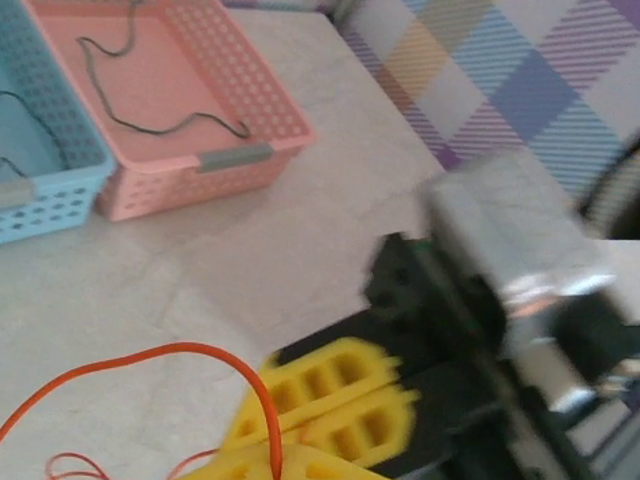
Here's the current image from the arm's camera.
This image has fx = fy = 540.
Which of the two, the spot at x=123, y=131 or the spot at x=474, y=92, is further from the camera? spot at x=474, y=92
What is the depth value of the spot at x=210, y=469, in metres? 0.078
Seen from the camera, which is farther off, the spot at x=397, y=473 or the spot at x=212, y=122? spot at x=212, y=122
Please report the distance between the lens and the spot at x=501, y=180. (in metres) 0.132
Depth of the spot at x=448, y=317 from the viewer, in metres? 0.174
Report the point-to-point distance between the spot at x=501, y=180 and the spot at x=448, y=317. (in metres) 0.057
